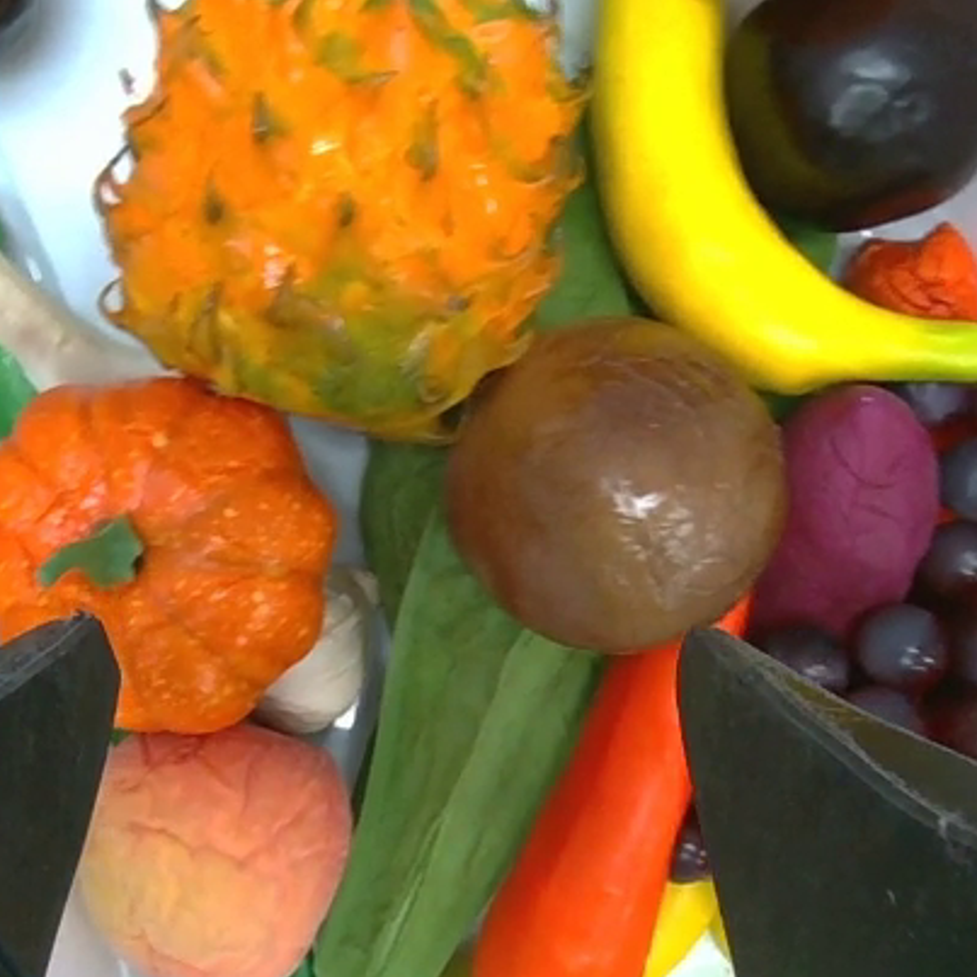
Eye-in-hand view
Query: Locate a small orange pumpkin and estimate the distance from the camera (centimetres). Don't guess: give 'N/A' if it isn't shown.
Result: (146, 539), 21 cm
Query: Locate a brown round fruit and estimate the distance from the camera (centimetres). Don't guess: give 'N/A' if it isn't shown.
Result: (614, 478), 22 cm
